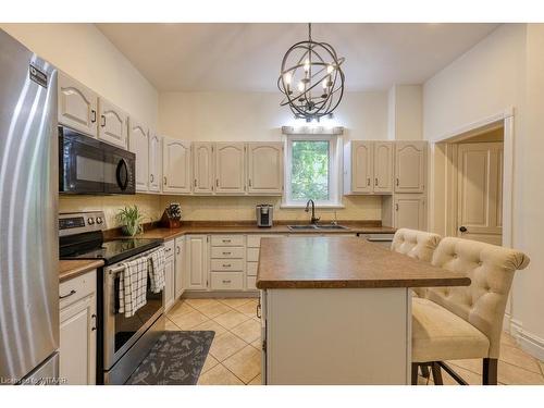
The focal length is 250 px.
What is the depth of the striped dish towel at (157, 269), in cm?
198.4
